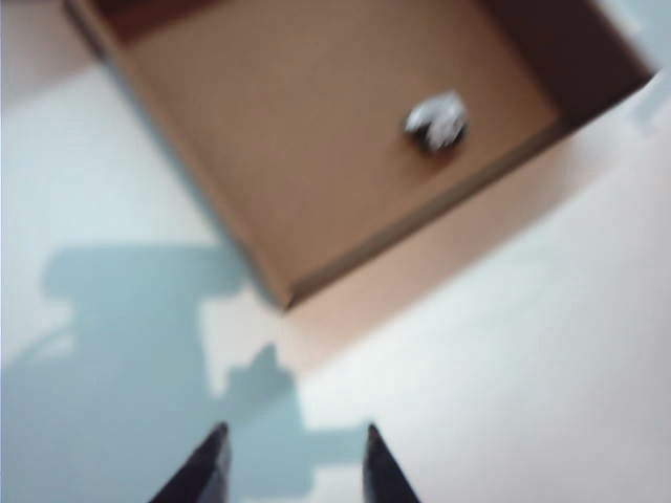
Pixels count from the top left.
I want to know how far the spot at pixel 649,449 is from the camera. Write numbers in words.
Answer: Ten inches
hey which is further back, the spot at pixel 19,450 or the spot at pixel 563,36
Answer: The spot at pixel 563,36
What's the distance from my viewpoint to the spot at pixel 195,308? Write numbers in words.
Answer: Nine inches
